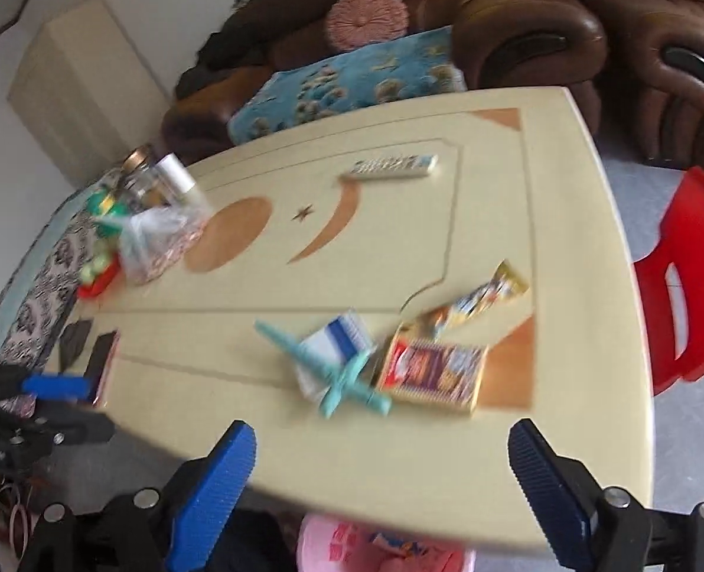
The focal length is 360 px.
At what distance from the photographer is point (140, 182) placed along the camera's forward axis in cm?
78.3

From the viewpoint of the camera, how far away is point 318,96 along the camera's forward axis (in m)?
1.21

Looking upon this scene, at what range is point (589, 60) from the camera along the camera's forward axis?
0.76 metres

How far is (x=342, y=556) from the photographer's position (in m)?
0.50

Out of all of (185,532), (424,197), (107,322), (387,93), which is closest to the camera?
(185,532)

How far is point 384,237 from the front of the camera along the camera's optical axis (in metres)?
0.48

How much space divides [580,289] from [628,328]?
2.68 inches

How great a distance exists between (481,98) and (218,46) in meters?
1.60

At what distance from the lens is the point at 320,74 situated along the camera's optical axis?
125.6 cm

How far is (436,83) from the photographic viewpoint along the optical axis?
3.288 ft

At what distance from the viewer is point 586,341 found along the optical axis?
291 mm

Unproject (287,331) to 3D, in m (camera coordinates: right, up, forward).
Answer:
(-0.081, -0.056, 0.448)

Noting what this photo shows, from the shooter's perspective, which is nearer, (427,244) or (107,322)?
(427,244)

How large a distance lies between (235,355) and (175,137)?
160.6cm

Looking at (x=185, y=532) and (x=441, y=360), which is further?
(x=441, y=360)

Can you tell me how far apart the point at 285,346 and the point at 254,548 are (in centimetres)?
40.6

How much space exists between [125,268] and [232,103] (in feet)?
3.65

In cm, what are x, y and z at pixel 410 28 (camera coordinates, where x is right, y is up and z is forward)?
(22.1, 111.6, 126.0)

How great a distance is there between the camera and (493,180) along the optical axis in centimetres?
47.7

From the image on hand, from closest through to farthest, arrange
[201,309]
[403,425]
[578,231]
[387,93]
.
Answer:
[403,425]
[578,231]
[201,309]
[387,93]

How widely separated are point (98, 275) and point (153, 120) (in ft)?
7.34

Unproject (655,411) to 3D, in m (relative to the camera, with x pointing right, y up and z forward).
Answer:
(0.659, -0.254, 0.547)

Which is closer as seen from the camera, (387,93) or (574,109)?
(574,109)
